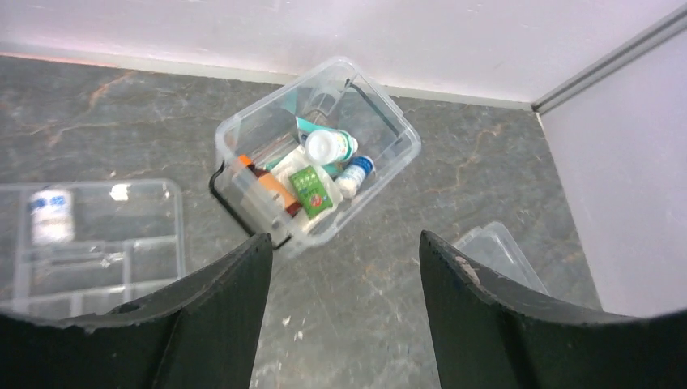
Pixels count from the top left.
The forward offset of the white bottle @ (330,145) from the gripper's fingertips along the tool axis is 258 mm.
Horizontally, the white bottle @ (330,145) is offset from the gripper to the left.
